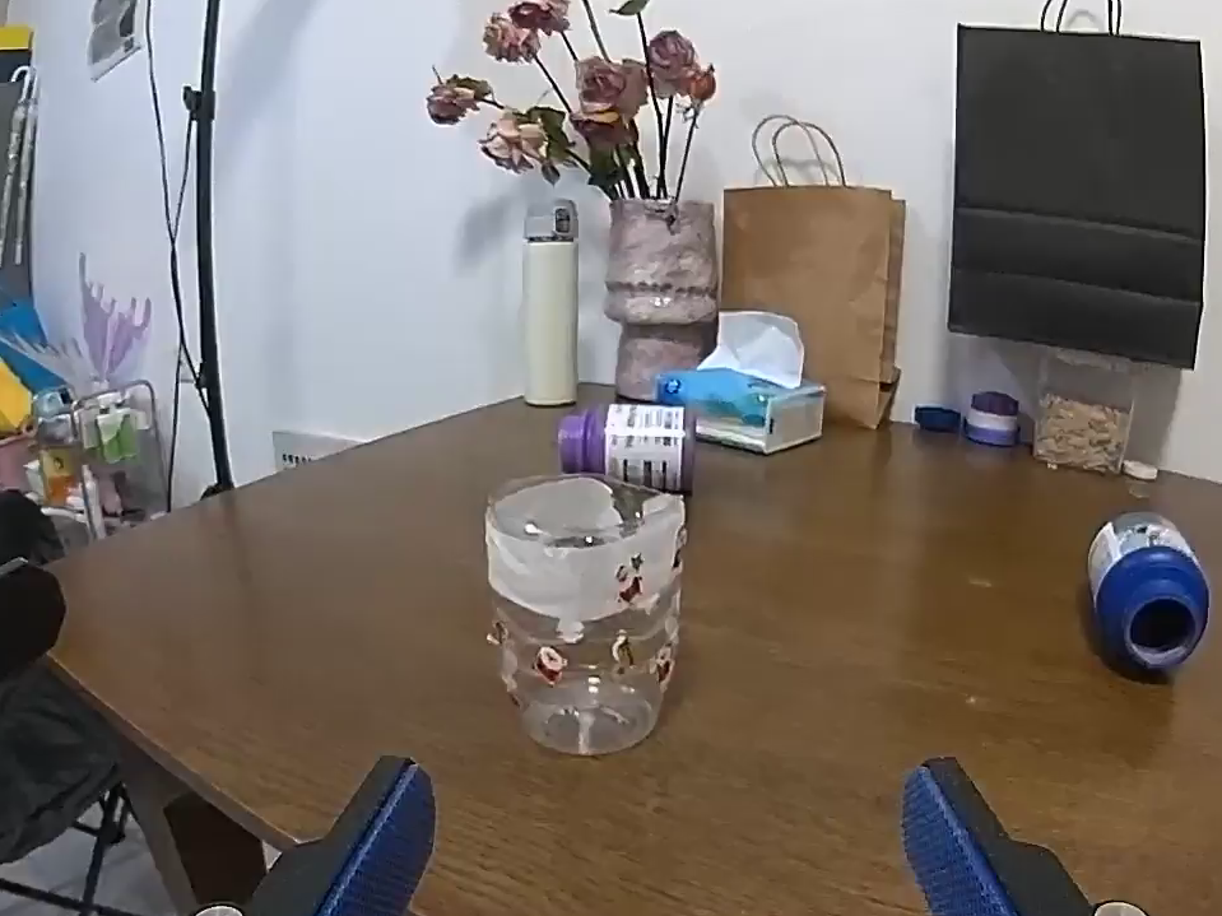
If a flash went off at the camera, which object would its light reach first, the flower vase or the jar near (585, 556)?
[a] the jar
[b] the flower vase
[a]

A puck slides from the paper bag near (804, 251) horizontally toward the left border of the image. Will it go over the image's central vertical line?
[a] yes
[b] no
[a]

